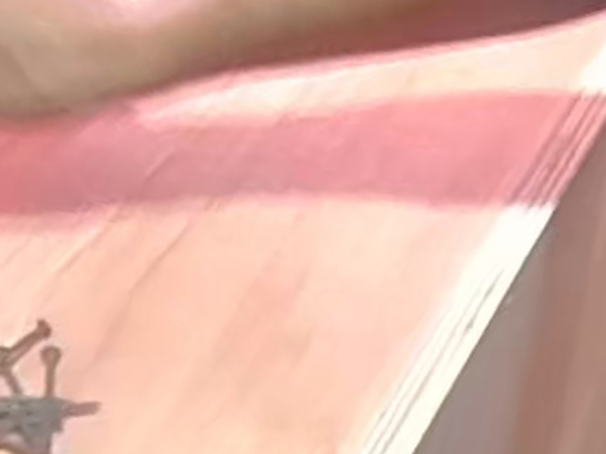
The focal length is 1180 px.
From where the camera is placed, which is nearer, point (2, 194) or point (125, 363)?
point (125, 363)

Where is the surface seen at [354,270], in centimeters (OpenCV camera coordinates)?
(2.2, 1.8, 49.5)

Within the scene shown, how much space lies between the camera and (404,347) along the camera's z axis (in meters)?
0.468

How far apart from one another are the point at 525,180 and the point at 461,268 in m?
0.070

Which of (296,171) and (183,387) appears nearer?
(183,387)

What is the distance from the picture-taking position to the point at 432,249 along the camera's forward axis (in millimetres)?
503

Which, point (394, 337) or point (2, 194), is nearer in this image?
point (394, 337)

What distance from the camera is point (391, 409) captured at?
1.473 feet

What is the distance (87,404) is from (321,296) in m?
0.103

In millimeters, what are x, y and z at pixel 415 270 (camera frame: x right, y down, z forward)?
(47, 18, 495)

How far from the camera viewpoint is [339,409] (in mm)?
450

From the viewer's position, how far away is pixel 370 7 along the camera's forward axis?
17.69 inches

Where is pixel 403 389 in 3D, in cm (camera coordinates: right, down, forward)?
(3.9, 6.3, 45.4)

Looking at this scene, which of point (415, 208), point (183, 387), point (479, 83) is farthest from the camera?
point (479, 83)

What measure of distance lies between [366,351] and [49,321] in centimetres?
12.8

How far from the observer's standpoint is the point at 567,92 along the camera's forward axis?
1.853 ft

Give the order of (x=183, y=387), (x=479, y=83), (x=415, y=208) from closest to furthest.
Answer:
(x=183, y=387) < (x=415, y=208) < (x=479, y=83)

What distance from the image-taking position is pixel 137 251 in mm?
507

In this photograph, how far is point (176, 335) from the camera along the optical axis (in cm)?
47.9

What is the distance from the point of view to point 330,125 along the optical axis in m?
0.555

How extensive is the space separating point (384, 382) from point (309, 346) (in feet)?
0.114

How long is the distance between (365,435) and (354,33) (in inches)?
6.11

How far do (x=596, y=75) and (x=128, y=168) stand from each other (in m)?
0.230
